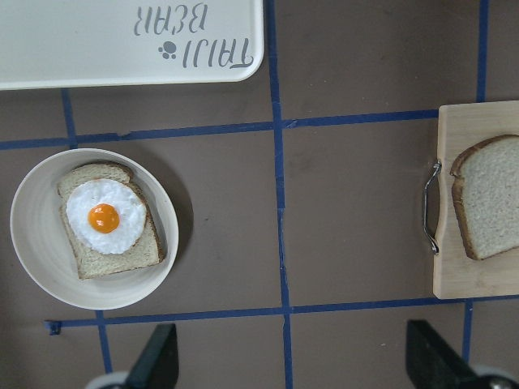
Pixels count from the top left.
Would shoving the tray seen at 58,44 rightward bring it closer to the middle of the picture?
yes
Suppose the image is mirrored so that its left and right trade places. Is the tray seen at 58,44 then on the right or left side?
right
